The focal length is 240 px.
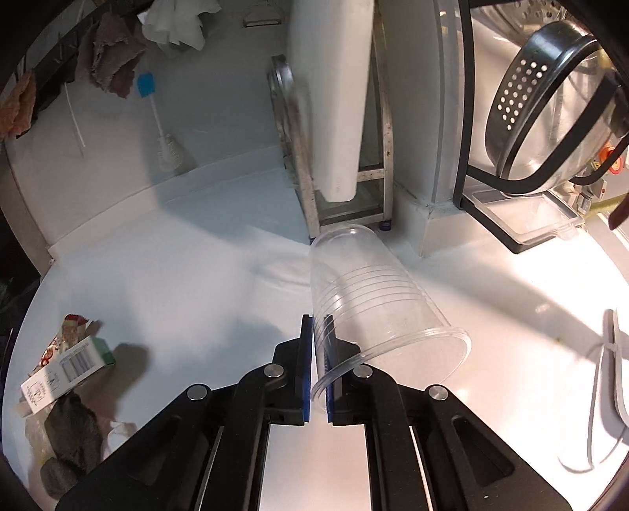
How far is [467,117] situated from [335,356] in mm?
171

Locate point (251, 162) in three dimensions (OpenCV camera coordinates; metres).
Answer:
(-0.107, -0.176, 0.367)

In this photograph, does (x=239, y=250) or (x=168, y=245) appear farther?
(x=168, y=245)

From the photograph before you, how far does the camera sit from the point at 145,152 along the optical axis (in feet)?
0.993

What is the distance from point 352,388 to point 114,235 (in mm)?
479

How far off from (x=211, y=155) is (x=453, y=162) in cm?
35.4

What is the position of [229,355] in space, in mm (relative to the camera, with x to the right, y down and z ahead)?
(-61, 62, 156)

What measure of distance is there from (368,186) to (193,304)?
0.188 metres

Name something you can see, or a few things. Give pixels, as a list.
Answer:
- clear cup [377,299]

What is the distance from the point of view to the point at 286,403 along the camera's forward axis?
69 millimetres

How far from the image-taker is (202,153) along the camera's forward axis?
13.24 inches

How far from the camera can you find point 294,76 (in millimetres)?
121

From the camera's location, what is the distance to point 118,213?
1.152 ft

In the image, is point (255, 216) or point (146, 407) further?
point (255, 216)

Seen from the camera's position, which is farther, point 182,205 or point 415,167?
point 182,205

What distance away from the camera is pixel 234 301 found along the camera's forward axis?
0.627ft

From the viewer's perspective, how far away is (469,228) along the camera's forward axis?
7.23 inches

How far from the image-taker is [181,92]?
0.253 m
